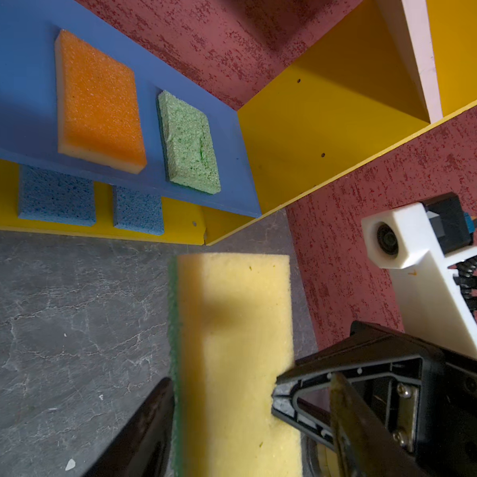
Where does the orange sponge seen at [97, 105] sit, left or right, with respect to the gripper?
left
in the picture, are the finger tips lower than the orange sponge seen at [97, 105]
yes
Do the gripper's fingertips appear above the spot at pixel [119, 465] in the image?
yes
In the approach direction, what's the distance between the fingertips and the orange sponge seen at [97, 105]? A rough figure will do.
about 21 cm
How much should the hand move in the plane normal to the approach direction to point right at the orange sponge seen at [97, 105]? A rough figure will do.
left: 14 cm, then up: 8 cm
